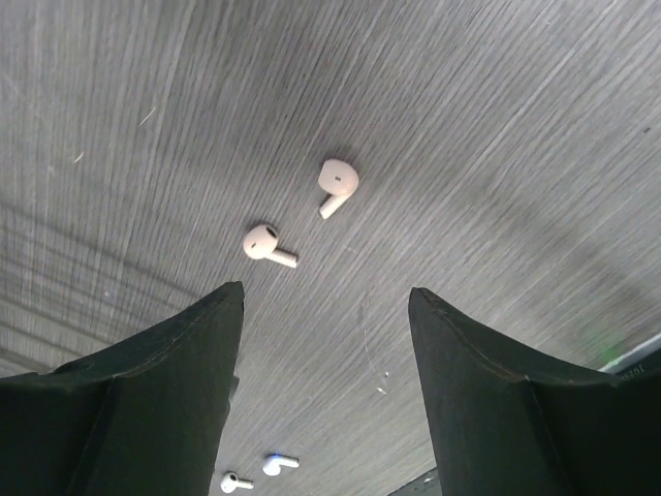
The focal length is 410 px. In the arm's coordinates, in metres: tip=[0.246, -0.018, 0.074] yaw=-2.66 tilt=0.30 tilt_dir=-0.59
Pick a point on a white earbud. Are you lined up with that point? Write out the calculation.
White earbud: at (338, 178)
Spot straight below the gripper: (345, 211)
Error right in the image ≈ -0.002 m
Error up in the image ≈ 0.022 m
Image right, in the arm's axes = (cos(yaw), sin(yaw)) = (cos(-2.66), sin(-2.66)) = (-0.886, -0.463)
Image up, in the arm's axes = (-sin(yaw), cos(yaw)) = (0.463, -0.886)
Move = error right · image right + error up · image up = -0.002 · (-0.886, -0.463) + 0.022 · (0.463, -0.886) = (0.012, -0.019) m
Goal = tip + move = (0.246, -0.018) + (0.012, -0.019) = (0.258, -0.037) m
Distance to move = √(0.012² + (-0.019)²) = 0.022 m
Lined up (within 0.02 m)? 0.022 ≥ 0.02, so no
